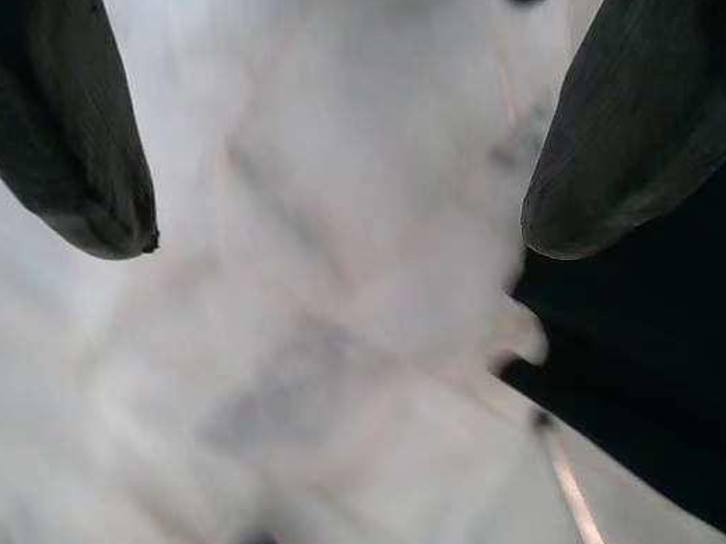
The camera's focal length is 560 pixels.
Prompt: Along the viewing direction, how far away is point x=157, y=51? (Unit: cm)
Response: 60.5 cm.

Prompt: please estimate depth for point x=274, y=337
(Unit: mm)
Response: 735 mm.

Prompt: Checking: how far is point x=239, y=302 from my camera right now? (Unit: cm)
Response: 70.8 cm.

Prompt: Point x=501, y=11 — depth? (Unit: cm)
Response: 67.8 cm.

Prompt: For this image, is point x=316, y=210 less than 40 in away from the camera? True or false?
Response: True.

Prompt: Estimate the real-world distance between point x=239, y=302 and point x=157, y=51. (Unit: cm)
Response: 30.7 cm.

